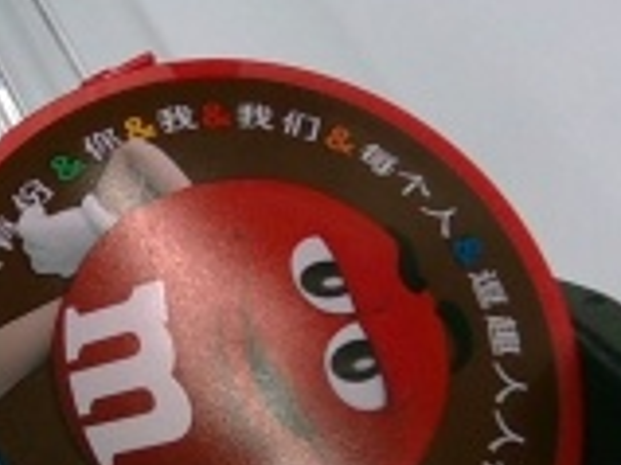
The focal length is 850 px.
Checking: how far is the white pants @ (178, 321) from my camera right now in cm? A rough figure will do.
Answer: Not visible
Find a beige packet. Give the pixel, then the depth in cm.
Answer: Not in the image
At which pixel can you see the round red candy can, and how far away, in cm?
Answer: (228, 447), 8 centimeters
